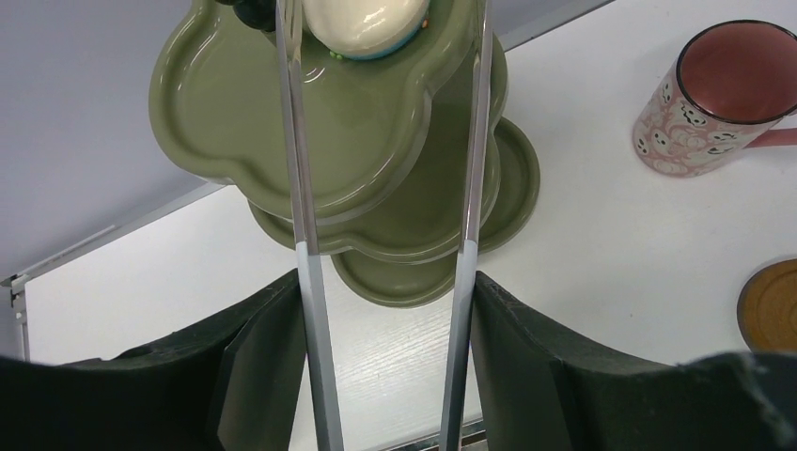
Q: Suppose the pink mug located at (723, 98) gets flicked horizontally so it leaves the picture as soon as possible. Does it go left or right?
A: right
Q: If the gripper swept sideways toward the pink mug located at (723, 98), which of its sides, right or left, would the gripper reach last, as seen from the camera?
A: right
